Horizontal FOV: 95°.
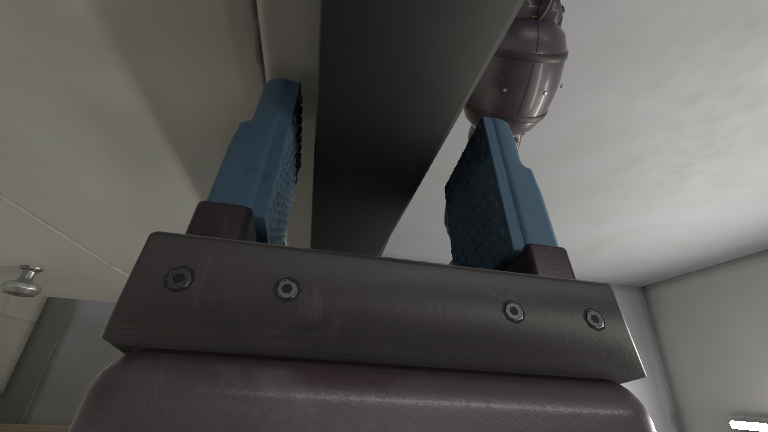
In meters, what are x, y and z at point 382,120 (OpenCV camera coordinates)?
(0.000, -0.025, 0.091)

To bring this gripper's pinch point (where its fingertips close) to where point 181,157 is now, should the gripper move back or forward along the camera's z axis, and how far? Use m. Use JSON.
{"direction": "forward", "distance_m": 0.061}

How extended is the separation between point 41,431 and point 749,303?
2413 mm

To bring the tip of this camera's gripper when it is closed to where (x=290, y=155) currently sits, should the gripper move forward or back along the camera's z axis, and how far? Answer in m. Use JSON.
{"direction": "back", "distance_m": 0.028}

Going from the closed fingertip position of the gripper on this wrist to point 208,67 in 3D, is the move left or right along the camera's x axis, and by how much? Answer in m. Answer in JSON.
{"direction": "left", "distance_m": 0.067}

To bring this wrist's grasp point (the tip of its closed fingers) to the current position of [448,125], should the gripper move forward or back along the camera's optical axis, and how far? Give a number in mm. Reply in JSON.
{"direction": "back", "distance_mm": 37}

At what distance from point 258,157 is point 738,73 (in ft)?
3.017

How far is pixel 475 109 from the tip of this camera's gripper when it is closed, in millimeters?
389

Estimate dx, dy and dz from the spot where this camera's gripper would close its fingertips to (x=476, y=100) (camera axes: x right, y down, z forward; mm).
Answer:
(124, -127, 344)

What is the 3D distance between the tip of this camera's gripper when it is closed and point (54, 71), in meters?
0.134

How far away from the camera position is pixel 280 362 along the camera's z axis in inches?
2.23

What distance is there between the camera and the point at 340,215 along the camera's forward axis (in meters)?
0.143

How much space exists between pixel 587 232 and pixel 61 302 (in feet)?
6.332

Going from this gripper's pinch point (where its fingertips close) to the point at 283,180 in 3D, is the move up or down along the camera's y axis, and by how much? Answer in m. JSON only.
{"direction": "down", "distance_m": 0.017}

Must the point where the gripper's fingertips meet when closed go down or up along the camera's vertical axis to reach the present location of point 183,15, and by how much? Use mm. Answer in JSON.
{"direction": "up", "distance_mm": 39}

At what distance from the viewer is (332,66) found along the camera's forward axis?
3.03 inches

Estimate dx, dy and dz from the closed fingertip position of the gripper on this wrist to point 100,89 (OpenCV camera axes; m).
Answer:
(-0.118, -0.026, 0.019)

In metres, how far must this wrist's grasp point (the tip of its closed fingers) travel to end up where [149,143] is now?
0.130

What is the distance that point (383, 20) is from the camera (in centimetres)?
6.7

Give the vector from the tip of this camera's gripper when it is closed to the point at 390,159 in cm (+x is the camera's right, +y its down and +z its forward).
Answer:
(0.2, 1.0, -2.2)
